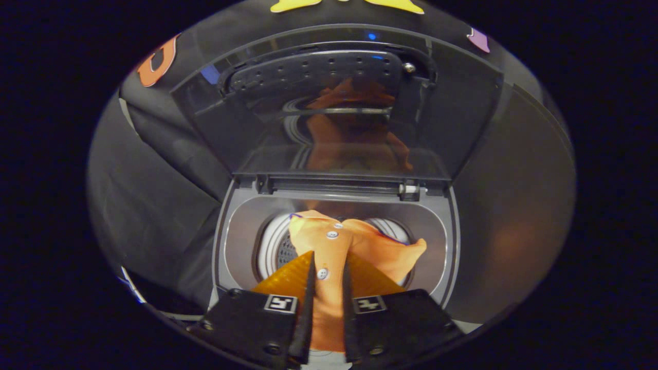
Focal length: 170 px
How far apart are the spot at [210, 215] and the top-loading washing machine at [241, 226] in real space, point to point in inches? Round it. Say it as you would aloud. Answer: Thirty-four inches
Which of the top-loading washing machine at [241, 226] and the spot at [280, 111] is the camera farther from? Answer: The top-loading washing machine at [241, 226]
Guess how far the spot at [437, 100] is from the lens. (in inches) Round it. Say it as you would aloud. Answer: Four inches
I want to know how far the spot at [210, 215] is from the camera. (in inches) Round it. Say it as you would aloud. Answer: Thirty-two inches
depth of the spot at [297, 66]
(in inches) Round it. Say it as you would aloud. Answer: Four inches
